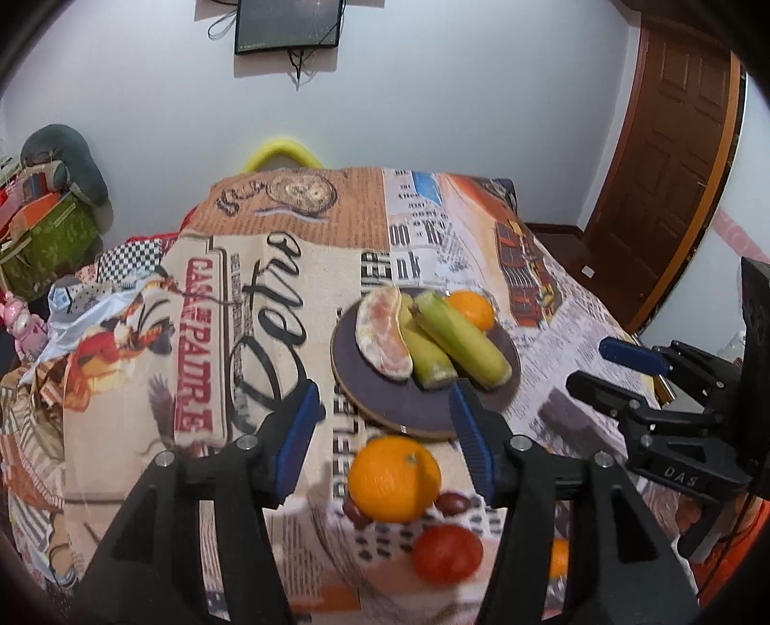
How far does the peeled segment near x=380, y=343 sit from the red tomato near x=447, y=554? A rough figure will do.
Around 191 millimetres, point to point.
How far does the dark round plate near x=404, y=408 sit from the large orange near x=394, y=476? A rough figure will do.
Around 84 millimetres, point to point.
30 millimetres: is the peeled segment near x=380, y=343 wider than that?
Yep
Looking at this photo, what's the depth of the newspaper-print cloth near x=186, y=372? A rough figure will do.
Approximately 227 millimetres.
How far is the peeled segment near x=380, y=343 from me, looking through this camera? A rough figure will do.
It's roughly 276 millimetres from the lens.
